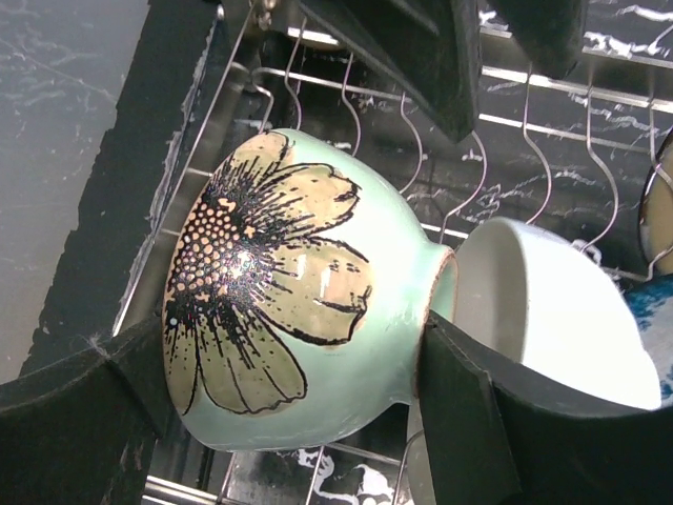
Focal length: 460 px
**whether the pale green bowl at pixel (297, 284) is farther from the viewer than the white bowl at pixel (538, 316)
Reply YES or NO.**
NO

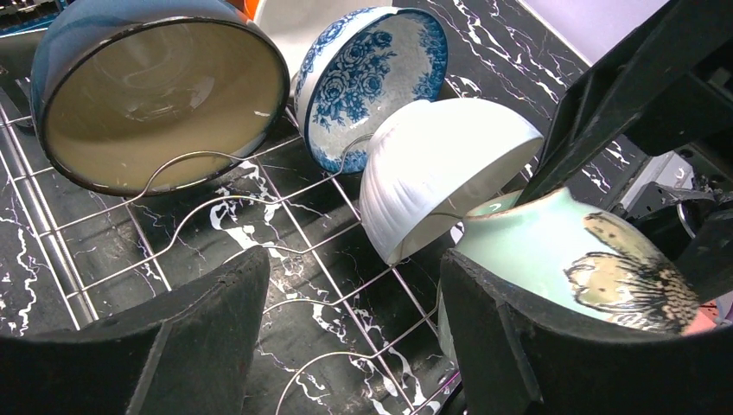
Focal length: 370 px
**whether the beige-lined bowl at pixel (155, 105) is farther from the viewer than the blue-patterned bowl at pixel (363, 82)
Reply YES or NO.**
NO

